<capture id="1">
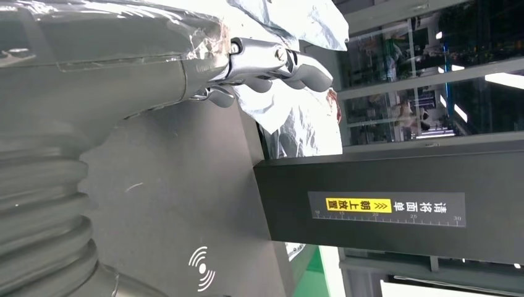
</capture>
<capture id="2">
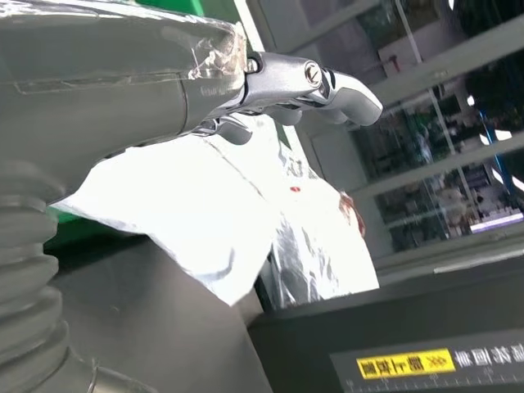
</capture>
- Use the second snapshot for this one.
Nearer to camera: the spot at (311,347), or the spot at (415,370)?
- The spot at (415,370), it seems.
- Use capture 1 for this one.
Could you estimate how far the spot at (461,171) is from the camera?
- It's roughly 321mm from the lens.
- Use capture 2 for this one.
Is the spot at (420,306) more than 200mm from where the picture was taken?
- yes
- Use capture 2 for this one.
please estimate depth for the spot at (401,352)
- Maybe 342mm.
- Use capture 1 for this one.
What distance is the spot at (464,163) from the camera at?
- About 318mm.
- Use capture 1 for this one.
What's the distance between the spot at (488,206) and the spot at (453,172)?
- Estimated: 55mm.
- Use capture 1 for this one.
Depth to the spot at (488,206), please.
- It's roughly 319mm from the lens.
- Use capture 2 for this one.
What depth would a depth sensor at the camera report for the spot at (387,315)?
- It's 343mm away.
